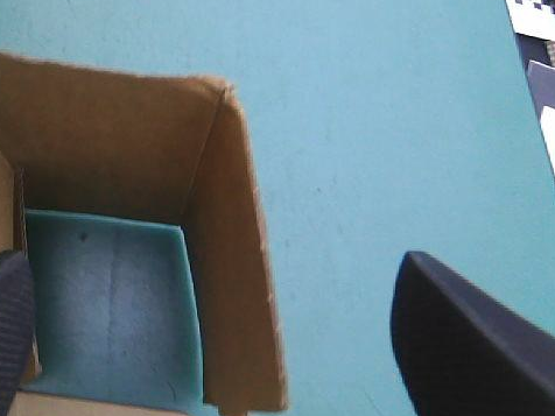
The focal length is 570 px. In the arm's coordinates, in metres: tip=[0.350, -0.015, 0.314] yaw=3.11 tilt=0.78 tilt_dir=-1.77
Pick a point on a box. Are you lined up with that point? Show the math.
Box: pixel (113, 139)
Going straight down, the gripper lands at: (135, 352)
Offset right in the picture ≈ -0.023 m
Offset up in the picture ≈ 0.082 m
Picture right, in the arm's axes = (cos(yaw), sin(yaw)) = (cos(3.11), sin(3.11)) = (-1.000, 0.032)
Picture up, in the arm's axes = (-sin(yaw), cos(yaw)) = (-0.032, -1.000)
Move = offset right * picture right + offset up * picture up = -0.023 * (-1.000, 0.032) + 0.082 * (-0.032, -1.000) = (0.020, -0.083) m
Goal = tip + move = (0.350, -0.015) + (0.020, -0.083) = (0.370, -0.098) m
Distance to move = sqrt(0.020^2 + (-0.083)^2) = 0.085 m
Lined up (within 0.02 m)? 0.085 >= 0.02, so no
